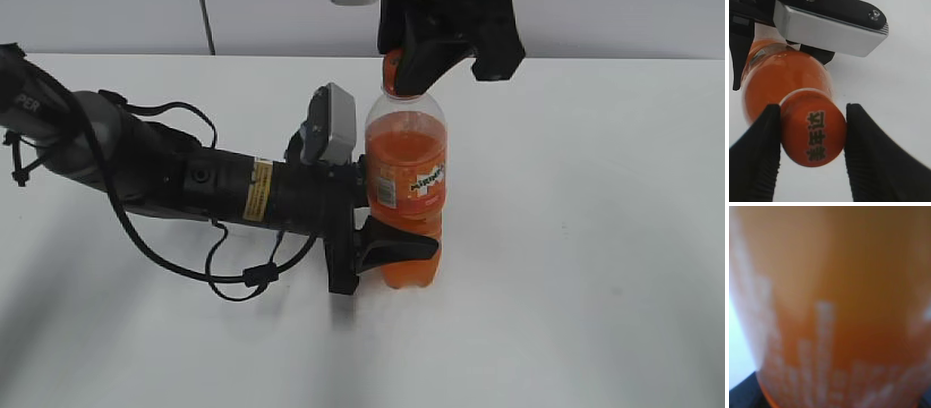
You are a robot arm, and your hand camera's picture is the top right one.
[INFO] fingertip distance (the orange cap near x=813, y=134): 13 mm
